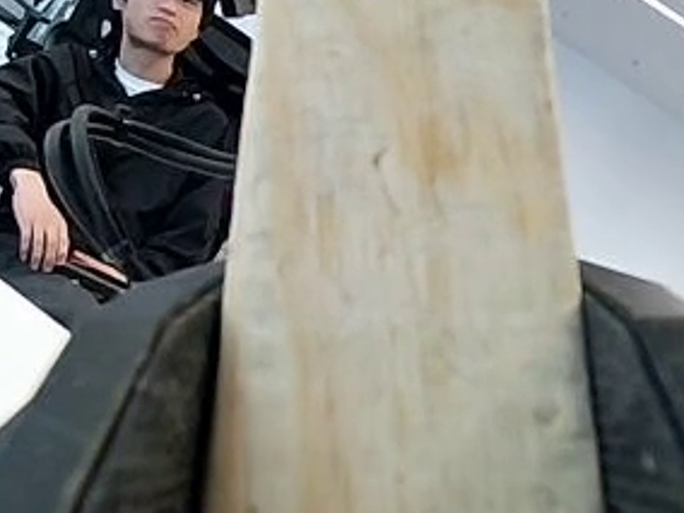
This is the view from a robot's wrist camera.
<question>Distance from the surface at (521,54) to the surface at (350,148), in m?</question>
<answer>roughly 0.026m</answer>
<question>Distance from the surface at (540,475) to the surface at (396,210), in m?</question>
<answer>roughly 0.032m</answer>
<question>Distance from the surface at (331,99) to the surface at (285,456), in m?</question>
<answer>roughly 0.043m</answer>
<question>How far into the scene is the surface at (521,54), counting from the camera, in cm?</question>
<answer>roughly 9.1cm</answer>
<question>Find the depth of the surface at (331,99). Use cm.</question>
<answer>roughly 9.0cm</answer>
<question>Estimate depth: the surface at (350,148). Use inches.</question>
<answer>roughly 3.5in</answer>
